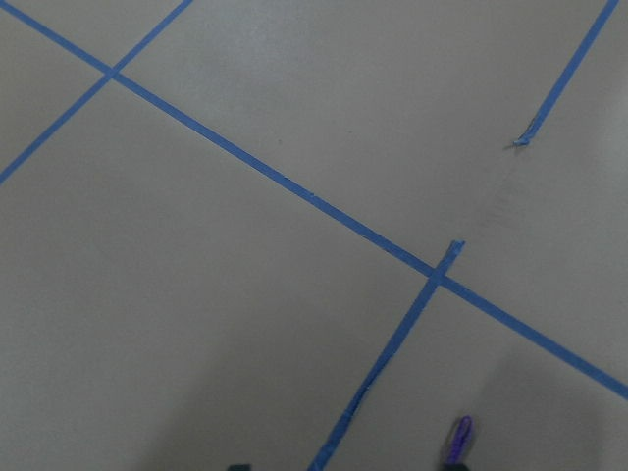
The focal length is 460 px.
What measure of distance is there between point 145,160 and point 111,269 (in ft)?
0.374

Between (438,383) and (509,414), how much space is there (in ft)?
0.187

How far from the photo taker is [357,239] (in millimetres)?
409

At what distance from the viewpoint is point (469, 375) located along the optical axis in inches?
14.23

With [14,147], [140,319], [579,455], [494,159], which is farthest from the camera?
[14,147]

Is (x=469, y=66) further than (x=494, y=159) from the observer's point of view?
Yes

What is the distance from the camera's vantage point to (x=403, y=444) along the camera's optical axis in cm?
34.5

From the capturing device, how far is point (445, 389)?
0.358 meters

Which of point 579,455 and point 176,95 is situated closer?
point 579,455

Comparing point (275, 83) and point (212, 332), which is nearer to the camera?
point (212, 332)

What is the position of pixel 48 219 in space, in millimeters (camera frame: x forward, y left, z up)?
(435, 254, 18)

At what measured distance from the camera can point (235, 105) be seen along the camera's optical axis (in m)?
0.470

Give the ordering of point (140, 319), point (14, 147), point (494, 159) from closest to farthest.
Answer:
point (140, 319), point (494, 159), point (14, 147)

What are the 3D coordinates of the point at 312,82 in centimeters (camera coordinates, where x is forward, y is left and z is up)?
(47.5, 0.2, 16.2)

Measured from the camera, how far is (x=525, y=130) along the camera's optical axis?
1.449 feet

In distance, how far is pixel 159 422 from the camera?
36.1cm

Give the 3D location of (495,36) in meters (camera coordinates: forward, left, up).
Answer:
(0.486, -0.193, 0.215)

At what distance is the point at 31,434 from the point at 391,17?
526 millimetres

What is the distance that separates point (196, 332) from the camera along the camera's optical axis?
38.6 centimetres

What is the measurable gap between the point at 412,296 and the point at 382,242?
5.5 centimetres

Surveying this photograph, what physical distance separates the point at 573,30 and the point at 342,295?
14.99 inches

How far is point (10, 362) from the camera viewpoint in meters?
0.385

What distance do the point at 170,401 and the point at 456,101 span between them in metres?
0.384
